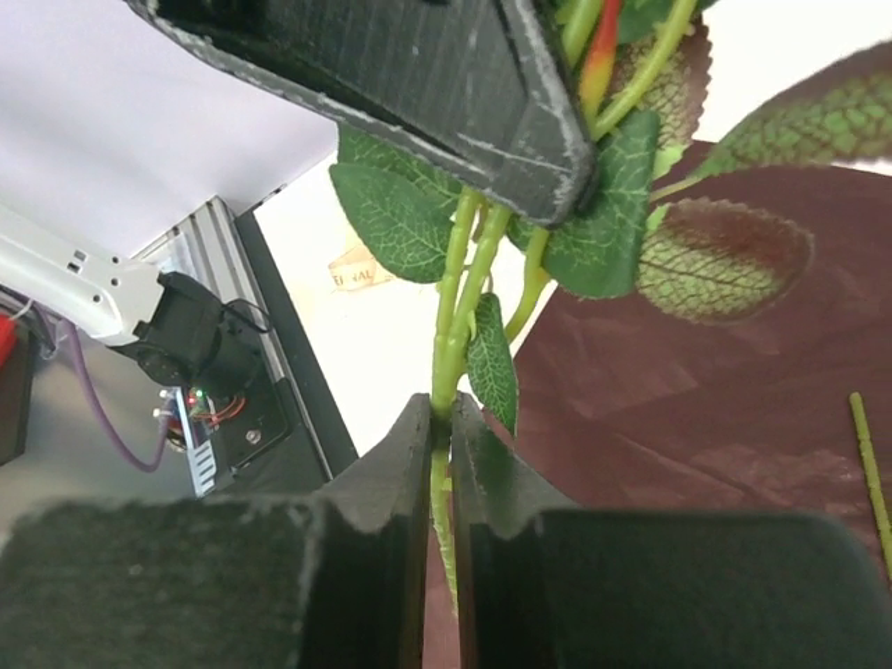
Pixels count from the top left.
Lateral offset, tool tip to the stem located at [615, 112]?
0.029 m right

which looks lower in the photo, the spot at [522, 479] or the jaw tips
the spot at [522, 479]

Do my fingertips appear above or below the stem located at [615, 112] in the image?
below

